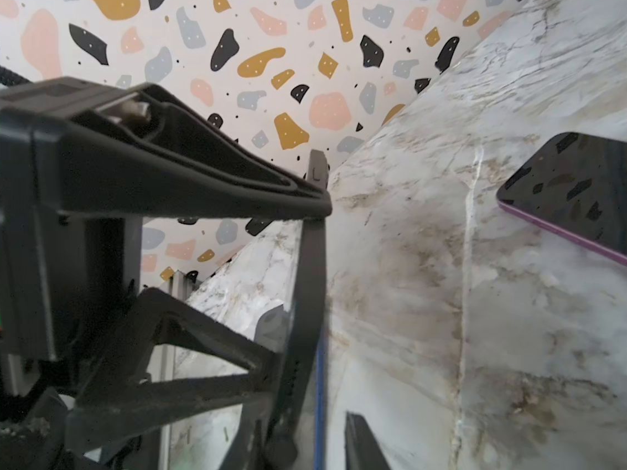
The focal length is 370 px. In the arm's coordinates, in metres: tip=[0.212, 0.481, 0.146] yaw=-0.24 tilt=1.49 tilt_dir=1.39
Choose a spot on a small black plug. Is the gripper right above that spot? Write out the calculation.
Small black plug: at (280, 454)
Where the gripper would land: (306, 436)
Gap right in the image: about -0.003 m
Gap up in the image: about -0.005 m
Image right, in the arm's axes = (cos(yaw), sin(yaw)) = (cos(-0.24), sin(-0.24)) = (0.971, -0.238)
Image up, in the arm's axes = (-sin(yaw), cos(yaw)) = (0.238, 0.971)
Move = gap right * image right + gap up * image up = -0.003 * (0.971, -0.238) + (-0.005) * (0.238, 0.971) = (-0.004, -0.004) m
Goal = tip + move = (0.212, 0.481) + (-0.004, -0.004) = (0.208, 0.477) m
Distance to move = sqrt((-0.004)^2 + (-0.004)^2) = 0.006 m
Lined up (within 0.02 m)? 0.006 < 0.02, so yes
